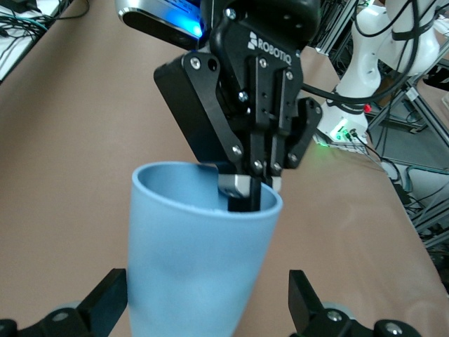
How far would my fingertips travel in a straight line to get to the light-blue cup? In cm, please. No need to be exact.
4 centimetres
